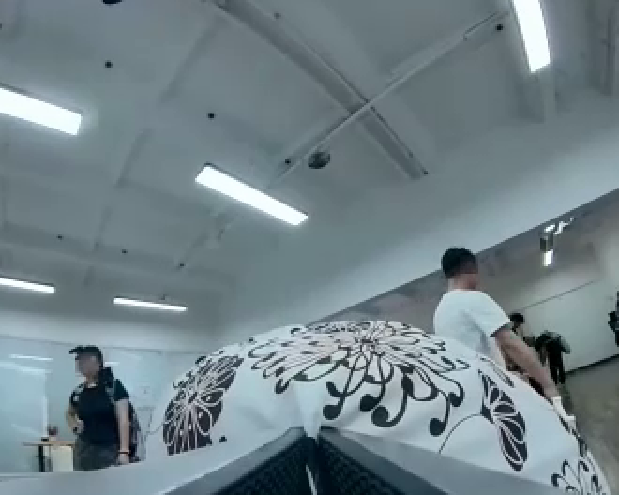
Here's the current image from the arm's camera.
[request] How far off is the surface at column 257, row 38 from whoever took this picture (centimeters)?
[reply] 197
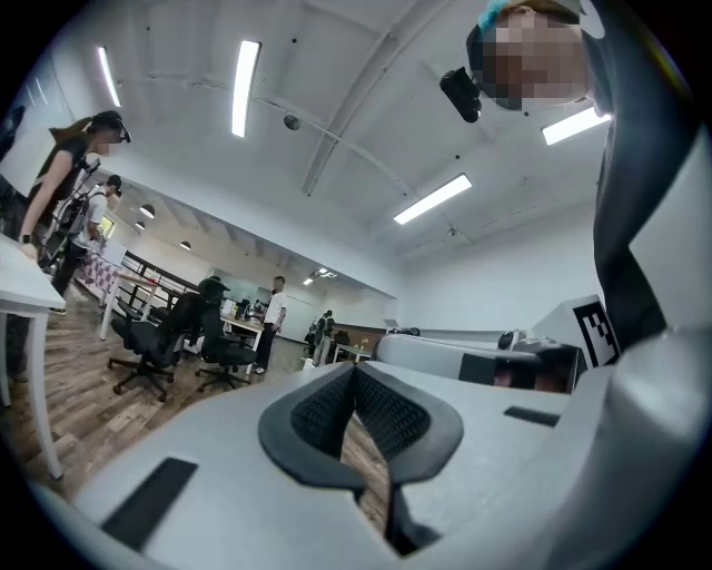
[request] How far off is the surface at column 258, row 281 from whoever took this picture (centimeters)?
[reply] 583
